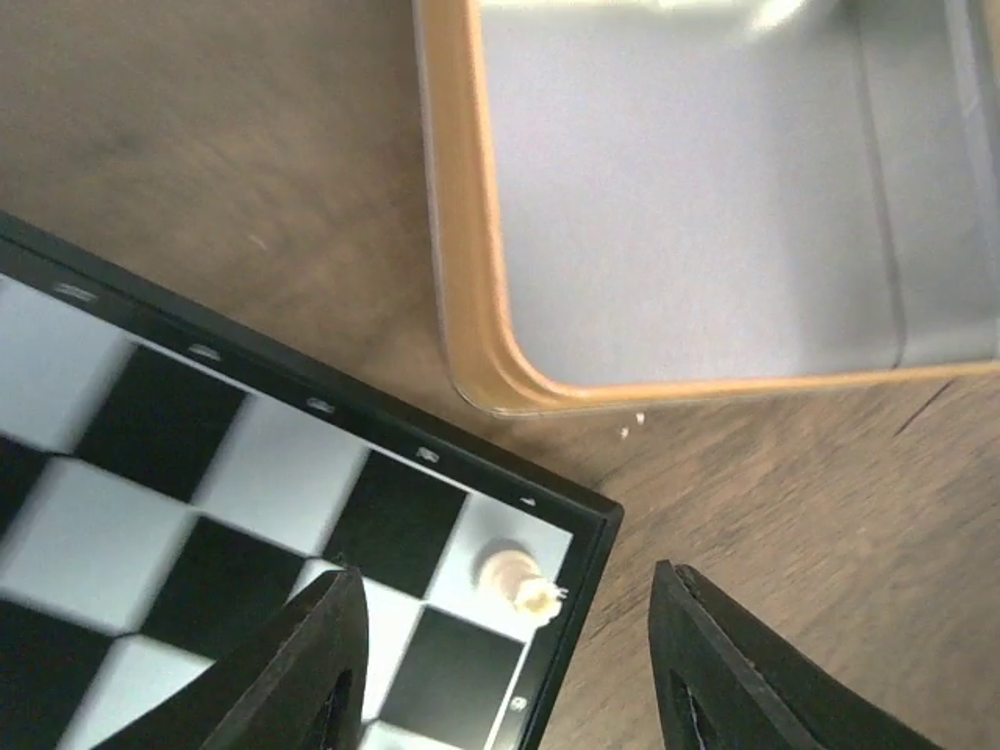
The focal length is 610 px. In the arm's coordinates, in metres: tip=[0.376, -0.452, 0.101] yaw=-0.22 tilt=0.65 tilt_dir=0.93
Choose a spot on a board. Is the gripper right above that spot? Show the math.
Board: pixel (192, 467)
Going straight down, the gripper lands at: (429, 548)
Error right in the picture ≈ -0.059 m
Error up in the picture ≈ 0.022 m
Picture right, in the arm's axes = (cos(yaw), sin(yaw)) = (cos(-0.22), sin(-0.22)) = (0.976, -0.218)
Picture up, in the arm's axes = (-sin(yaw), cos(yaw)) = (0.218, 0.976)
Move = error right × picture right + error up × picture up = -0.059 × (0.976, -0.218) + 0.022 × (0.218, 0.976) = (-0.053, 0.034) m
Goal = tip + move = (0.376, -0.452) + (-0.053, 0.034) = (0.323, -0.418) m
Distance to move = √((-0.053)² + 0.034²) = 0.063 m
Lined up (within 0.02 m)? 0.063 ≥ 0.02, so no
